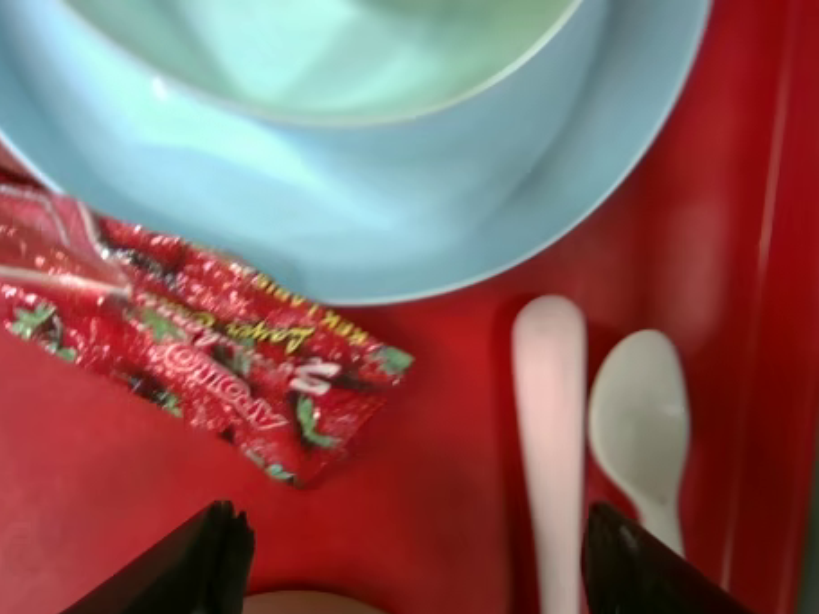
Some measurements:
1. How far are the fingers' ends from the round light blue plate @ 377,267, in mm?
Around 78 millimeters.
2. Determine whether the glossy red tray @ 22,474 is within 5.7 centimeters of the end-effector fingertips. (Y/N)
N.
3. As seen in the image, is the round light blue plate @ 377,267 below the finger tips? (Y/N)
N.
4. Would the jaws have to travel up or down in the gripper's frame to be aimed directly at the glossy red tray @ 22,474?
Down.
